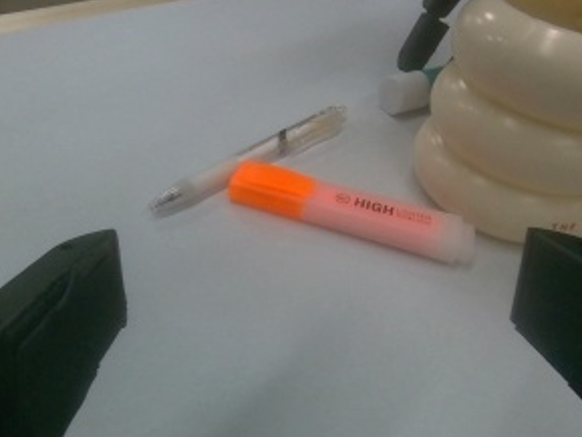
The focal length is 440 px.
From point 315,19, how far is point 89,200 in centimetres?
30.1

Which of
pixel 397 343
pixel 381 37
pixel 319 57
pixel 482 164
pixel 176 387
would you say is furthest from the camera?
pixel 381 37

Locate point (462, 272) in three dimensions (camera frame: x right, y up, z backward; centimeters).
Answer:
(8.1, -2.6, -20.9)

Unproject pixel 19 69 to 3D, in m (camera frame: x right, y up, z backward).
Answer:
(-0.193, 0.106, -0.302)

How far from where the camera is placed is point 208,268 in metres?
0.196

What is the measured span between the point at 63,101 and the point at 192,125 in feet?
0.289

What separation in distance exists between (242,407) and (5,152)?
196 millimetres

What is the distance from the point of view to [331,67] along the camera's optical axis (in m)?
0.351

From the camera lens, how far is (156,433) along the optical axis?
0.145 m

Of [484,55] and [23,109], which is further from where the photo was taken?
[23,109]

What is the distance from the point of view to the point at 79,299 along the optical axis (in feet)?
0.241

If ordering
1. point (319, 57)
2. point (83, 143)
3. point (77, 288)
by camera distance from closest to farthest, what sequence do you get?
point (77, 288), point (83, 143), point (319, 57)

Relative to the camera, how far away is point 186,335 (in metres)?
0.171

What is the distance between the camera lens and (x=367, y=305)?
0.191 metres

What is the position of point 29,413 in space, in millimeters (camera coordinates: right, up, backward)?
(-37, -28, -60)

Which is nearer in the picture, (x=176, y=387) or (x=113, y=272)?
(x=113, y=272)

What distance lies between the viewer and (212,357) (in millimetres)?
166

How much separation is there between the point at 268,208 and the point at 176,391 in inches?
3.85

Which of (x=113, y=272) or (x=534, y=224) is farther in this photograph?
(x=534, y=224)

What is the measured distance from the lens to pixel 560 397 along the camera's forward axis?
17.0cm

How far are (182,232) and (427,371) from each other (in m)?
0.124

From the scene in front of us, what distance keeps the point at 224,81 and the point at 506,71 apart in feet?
0.655

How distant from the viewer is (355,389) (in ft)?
0.535
